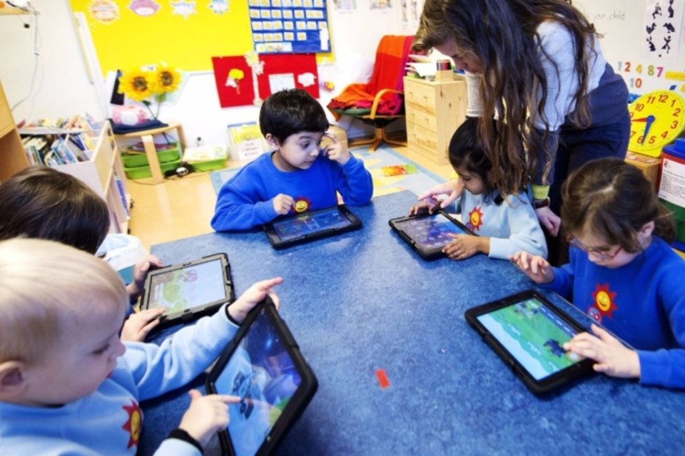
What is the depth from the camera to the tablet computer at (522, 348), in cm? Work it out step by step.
Opposite edges: (465, 312), (592, 371)
Physical size parallel to the image plane ≈ 22.1 cm
Size in pixels = √((592 − 465)² + (371 − 312)²) = 140 px
Focal length ≈ 430 px
Distance = focal length × physical size ÷ size in pixels = 430 × 22.1 ÷ 140 = 67.9 cm
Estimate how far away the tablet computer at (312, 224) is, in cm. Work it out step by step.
Opposite edges: (267, 237), (354, 215)
Physical size parallel to the image plane ≈ 24.9 cm
Size in pixels = √((354 − 267)² + (237 − 215)²) = 90 px
Distance = focal length × physical size ÷ size in pixels = 430 × 24.9 ÷ 90 = 119.0 cm
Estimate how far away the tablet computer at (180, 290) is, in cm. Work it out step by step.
Opposite edges: (138, 303), (232, 280)
Physical size parallel to the image plane ≈ 20.7 cm
Size in pixels = √((232 − 138)² + (303 − 280)²) = 97 px
Distance = focal length × physical size ÷ size in pixels = 430 × 20.7 ÷ 97 = 91.8 cm
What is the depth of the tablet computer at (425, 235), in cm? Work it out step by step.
Opposite edges: (388, 221), (472, 234)
Physical size parallel to the image plane ≈ 21.2 cm
Size in pixels = √((472 − 388)² + (234 − 221)²) = 85 px
Distance = focal length × physical size ÷ size in pixels = 430 × 21.2 ÷ 85 = 107.2 cm
